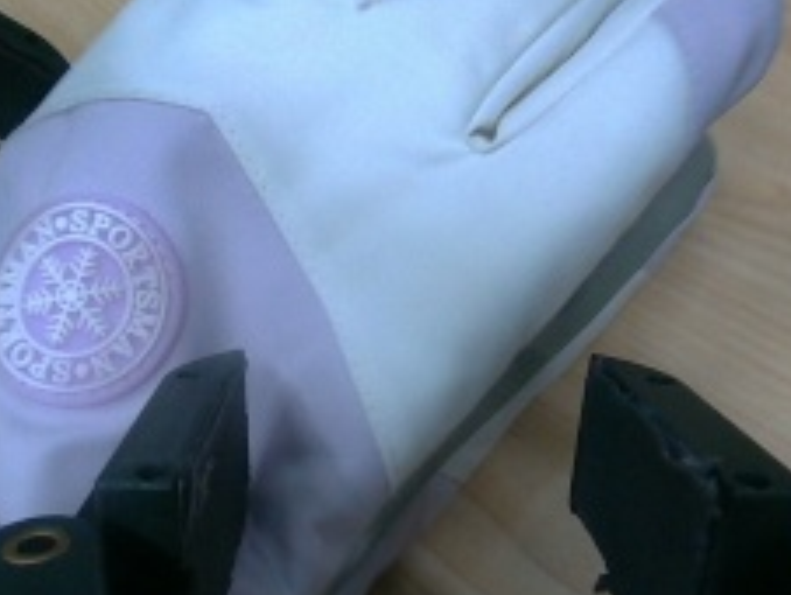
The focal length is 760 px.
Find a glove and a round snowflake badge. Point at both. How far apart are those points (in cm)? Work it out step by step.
Glove: at (351, 176), depth ≈ 10.6 cm
Round snowflake badge: at (85, 302), depth ≈ 9.9 cm
Difference in the image plane ≈ 3.9 cm
Depth difference = 10.6 - 9.9 = 0.7 cm
Total distance = sqrt(difference in the image plane^2 + depth difference^2) = sqrt(3.9^2 + 0.7^2) = 4.0 cm
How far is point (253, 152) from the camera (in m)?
0.104
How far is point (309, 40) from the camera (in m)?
0.111
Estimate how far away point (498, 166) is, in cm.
10.6
